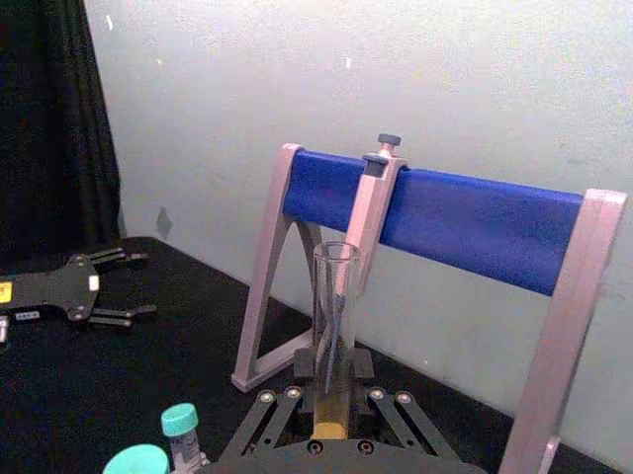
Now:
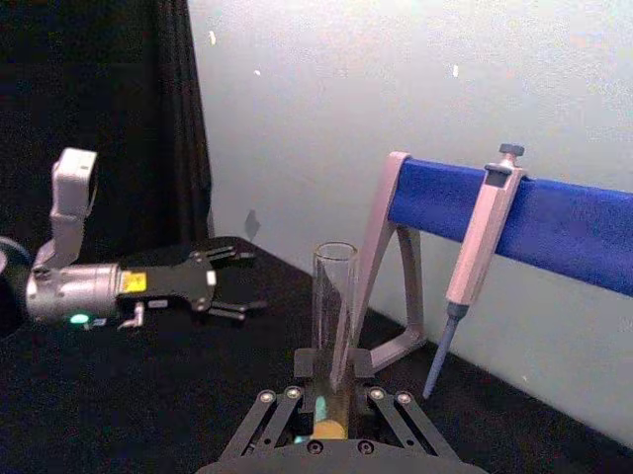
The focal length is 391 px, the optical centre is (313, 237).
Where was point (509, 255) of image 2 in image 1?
[391, 244]
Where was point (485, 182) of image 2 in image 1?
[364, 172]
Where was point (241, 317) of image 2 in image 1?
[127, 323]
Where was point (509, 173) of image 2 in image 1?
[386, 163]
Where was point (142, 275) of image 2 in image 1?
[8, 284]
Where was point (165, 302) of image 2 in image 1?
[37, 313]
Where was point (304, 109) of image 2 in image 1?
[207, 101]
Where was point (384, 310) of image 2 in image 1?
[296, 305]
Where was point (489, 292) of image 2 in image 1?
[390, 282]
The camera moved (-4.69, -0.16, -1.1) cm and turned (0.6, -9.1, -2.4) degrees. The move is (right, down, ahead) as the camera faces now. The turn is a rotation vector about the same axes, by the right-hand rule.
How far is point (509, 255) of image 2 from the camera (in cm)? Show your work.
Same point in image 1: (391, 244)
Lens distortion: small
Corrected for the turn = (391, 244) rotated by (-0.6, 9.1, 2.4) degrees = (458, 253)
Shift in x = 458 - 509 = -51 px
Pixels from centre = 458 - 313 = 145 px
Depth = (focal length × move right - pixels from centre × move ahead) / shift = (391 × (-4.69) - 145 × (-1.1)) / (-51) = (-1833.79 - (-159.5)) / (-51) = -1674.29 / (-51) = 32.8 cm
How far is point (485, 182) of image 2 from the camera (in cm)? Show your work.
Same point in image 1: (364, 172)
Lens distortion: small
Corrected for the turn = (364, 172) rotated by (-0.6, 9.1, 2.4) degrees = (432, 178)
Shift in x = 432 - 485 = -53 px
Pixels from centre = 432 - 313 = 119 px
Depth = (focal length × move right - pixels from centre × move ahead) / shift = (391 × (-4.69) - 119 × (-1.1)) / (-53) = (-1833.79 - (-130.9)) / (-53) = -1702.89 / (-53) = 32.1 cm
